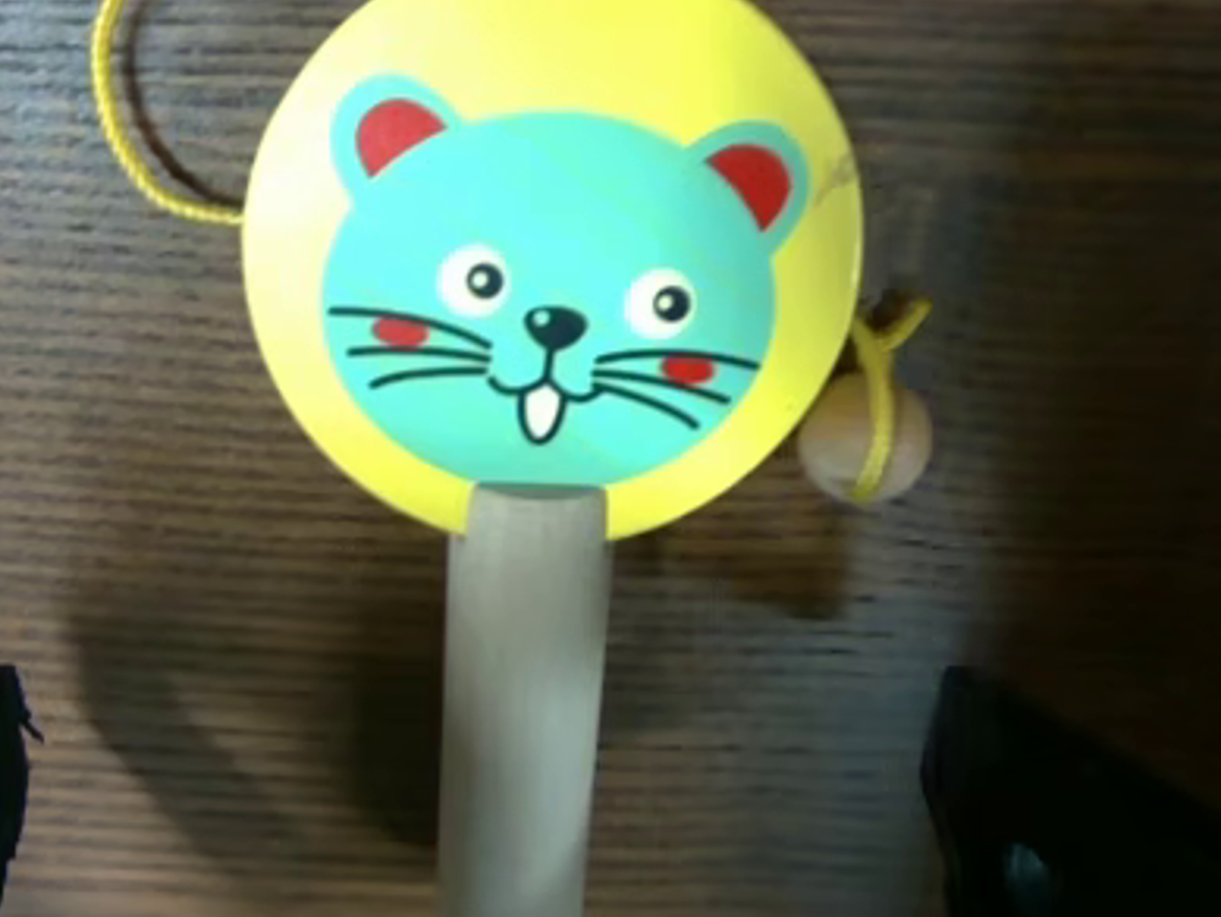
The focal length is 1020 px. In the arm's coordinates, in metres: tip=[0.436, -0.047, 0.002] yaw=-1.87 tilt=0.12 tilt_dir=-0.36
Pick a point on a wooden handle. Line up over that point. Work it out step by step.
Wooden handle: pixel (532, 554)
Going straight down, the gripper lands at: (472, 714)
Error right in the picture: about 0.005 m
Error up in the picture: about 0.018 m
Picture right, in the arm's axes = (cos(yaw), sin(yaw)) = (cos(-1.87), sin(-1.87)) = (-0.295, -0.956)
Picture up, in the arm's axes = (-sin(yaw), cos(yaw)) = (0.956, -0.295)
Move = error right * picture right + error up * picture up = 0.005 * (-0.295, -0.956) + 0.018 * (0.956, -0.295) = (0.016, -0.010) m
Target = tip + move = (0.436, -0.047) + (0.016, -0.010) = (0.452, -0.057) m
Length of the move = sqrt(0.016^2 + (-0.010)^2) = 0.019 m
Already lined up (within 0.02 m)? 0.019 < 0.02, so yes
